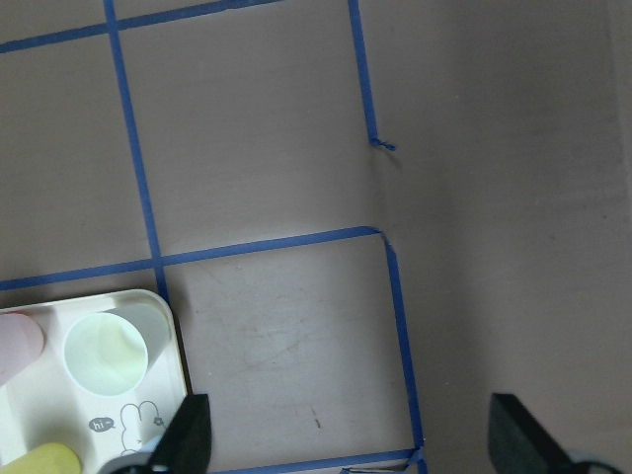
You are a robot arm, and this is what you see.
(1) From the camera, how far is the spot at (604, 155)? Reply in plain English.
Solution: Roughly 44.1cm.
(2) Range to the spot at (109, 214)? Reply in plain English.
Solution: The camera is 46.9cm from the spot at (109, 214).
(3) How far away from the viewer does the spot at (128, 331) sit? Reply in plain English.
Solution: Roughly 47.5cm from the viewpoint.
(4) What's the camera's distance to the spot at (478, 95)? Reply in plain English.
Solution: Looks like 44.1cm.
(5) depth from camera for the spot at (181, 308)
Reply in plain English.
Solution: It's 47.5cm away.
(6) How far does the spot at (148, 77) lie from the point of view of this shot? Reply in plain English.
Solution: Around 45.4cm.
